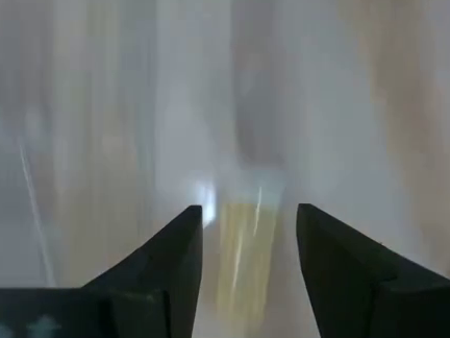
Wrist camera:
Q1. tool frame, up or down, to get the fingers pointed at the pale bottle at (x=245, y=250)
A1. down

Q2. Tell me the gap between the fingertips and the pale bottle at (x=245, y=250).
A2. 0.071 m

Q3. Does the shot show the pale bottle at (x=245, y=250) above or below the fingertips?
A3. below

